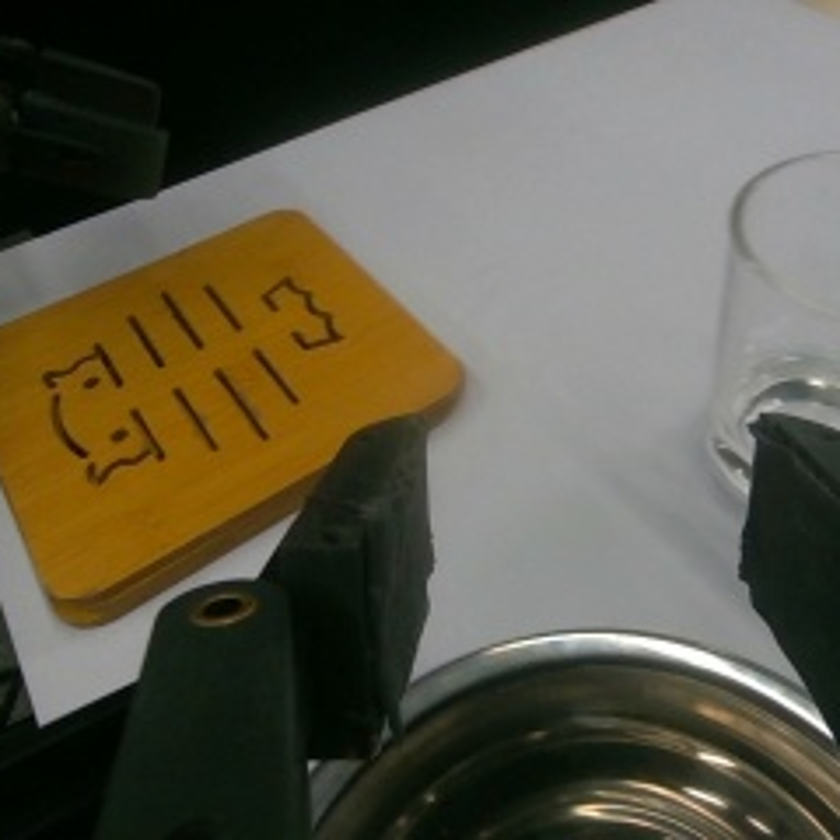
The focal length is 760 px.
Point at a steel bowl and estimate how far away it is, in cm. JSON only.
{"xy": [586, 733], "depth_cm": 15.8}
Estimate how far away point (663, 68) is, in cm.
42.2
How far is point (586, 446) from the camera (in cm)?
25.0
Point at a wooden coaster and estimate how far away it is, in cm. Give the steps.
Pixel: (169, 397)
Opposite edges: (9, 500), (372, 280)
Size in pixels = √((372 - 9)² + (500 - 280)²) = 424 px
Real size ≈ 14.2 cm
Depth = focal length × real size / size in pixels = 760 × 14.2 / 424 = 25.5 cm
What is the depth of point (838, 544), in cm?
7.7
